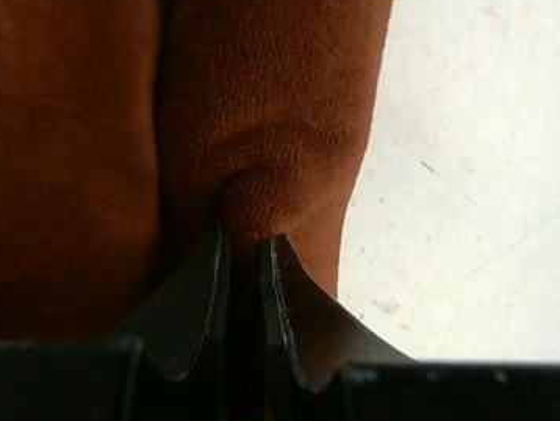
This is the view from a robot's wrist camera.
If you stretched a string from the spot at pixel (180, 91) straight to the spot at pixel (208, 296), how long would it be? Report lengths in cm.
6.0 cm
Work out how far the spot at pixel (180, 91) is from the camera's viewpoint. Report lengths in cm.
14.1 cm
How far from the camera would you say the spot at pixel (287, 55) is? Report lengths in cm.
13.9 cm
